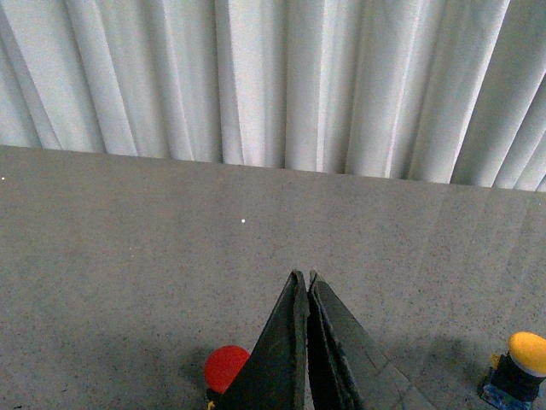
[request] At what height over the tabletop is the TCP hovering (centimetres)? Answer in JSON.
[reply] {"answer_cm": 23.6}
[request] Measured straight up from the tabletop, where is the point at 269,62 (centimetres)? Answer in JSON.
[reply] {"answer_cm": 21.5}
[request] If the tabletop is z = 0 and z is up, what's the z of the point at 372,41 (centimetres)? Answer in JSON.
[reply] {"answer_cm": 25.7}
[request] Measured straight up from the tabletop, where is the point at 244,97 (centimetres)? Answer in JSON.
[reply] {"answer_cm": 15.7}
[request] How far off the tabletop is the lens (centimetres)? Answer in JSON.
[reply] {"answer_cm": 30.6}
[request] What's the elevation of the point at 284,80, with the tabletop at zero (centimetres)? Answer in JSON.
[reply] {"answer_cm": 18.5}
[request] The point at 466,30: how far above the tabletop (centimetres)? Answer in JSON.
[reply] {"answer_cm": 27.8}
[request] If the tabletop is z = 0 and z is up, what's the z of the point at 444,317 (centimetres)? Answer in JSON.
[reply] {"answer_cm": 0.0}
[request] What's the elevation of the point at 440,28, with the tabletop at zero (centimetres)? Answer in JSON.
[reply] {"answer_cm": 27.9}
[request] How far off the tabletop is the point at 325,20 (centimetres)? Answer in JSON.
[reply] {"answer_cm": 28.8}
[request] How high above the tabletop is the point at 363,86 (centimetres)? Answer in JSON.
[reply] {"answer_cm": 18.1}
